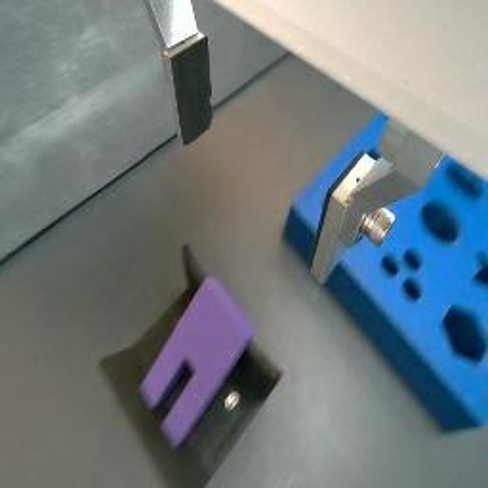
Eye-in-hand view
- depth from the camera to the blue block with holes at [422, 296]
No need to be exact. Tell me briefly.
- I'd say 29 centimeters.
